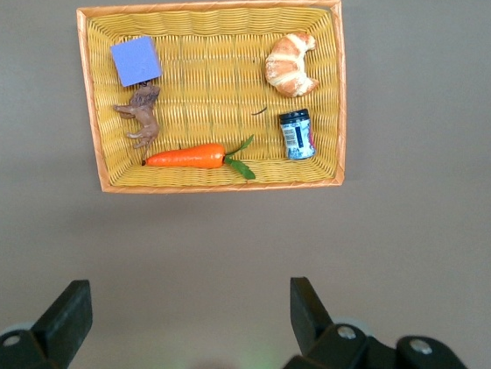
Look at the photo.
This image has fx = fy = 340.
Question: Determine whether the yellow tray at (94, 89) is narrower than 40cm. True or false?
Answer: True

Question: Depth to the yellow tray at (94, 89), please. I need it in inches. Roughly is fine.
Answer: 20in

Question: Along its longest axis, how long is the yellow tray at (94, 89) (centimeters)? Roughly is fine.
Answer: 39cm

